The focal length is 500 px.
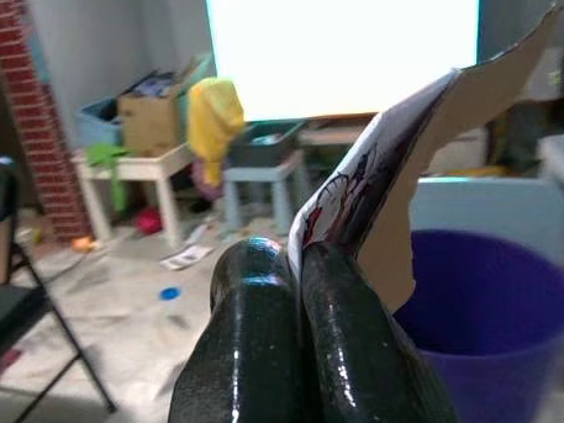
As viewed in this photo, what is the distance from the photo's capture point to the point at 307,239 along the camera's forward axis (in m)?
0.095

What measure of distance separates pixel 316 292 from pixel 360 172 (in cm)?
3.3

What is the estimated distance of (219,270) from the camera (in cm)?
9.1

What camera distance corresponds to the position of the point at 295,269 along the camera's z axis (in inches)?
3.44

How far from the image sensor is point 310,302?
2.96 inches

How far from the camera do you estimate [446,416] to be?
0.210 ft

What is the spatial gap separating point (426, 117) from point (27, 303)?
1170mm

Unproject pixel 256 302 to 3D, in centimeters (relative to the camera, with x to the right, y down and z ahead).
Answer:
(-0.4, 1.3, 7.2)

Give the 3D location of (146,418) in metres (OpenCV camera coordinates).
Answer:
(-0.341, 0.519, 1.236)

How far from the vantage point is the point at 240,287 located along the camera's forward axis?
0.075 m

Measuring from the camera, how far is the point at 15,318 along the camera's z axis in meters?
1.043

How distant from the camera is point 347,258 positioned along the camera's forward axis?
0.272 ft

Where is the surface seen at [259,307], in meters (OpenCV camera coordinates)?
(-0.003, 0.014, 0.071)

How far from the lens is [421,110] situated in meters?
0.099
